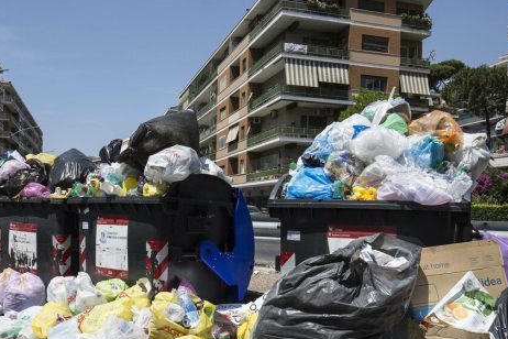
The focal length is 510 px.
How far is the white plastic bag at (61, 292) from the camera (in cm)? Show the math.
Opposite edges: (46, 289), (76, 289)
Actual size ≈ 28.2 cm
Apparent size = 76 - 46 = 30 px
Depth = focal length × actual size / apparent size = 510 × 28.2 / 30 = 479.4 cm
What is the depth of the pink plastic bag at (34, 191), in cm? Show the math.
Opposite edges: (18, 194), (50, 193)
Actual size ≈ 38.4 cm
Apparent size = √((50 - 18)² + (194 - 193)²) = 32 px
Depth = focal length × actual size / apparent size = 510 × 38.4 / 32 = 612.0 cm
